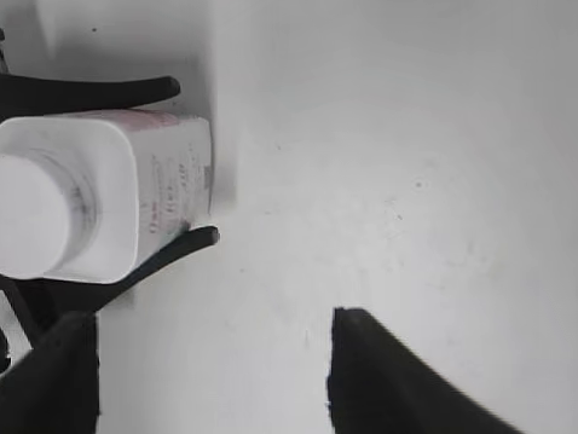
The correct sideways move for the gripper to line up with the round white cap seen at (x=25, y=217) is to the left.
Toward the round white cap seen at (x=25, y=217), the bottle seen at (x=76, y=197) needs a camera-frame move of 0.016 m left, 0.006 m down and 0.003 m forward.
